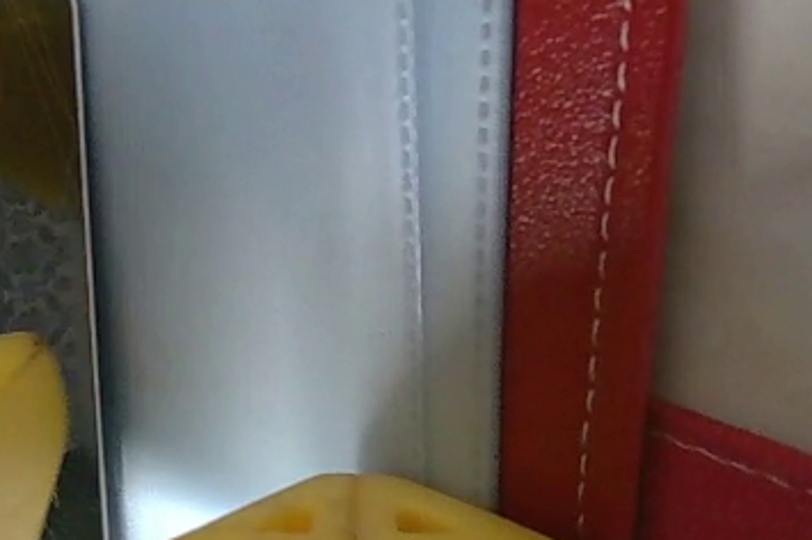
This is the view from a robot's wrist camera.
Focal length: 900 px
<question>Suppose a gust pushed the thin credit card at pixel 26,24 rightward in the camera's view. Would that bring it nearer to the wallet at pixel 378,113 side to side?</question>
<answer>Yes</answer>
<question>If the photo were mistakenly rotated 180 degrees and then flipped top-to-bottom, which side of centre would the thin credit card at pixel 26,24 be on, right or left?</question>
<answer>Right</answer>
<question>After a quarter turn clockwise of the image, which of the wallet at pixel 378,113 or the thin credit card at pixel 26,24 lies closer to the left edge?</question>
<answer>The wallet</answer>
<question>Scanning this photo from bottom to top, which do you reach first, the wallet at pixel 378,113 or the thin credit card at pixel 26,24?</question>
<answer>The wallet</answer>
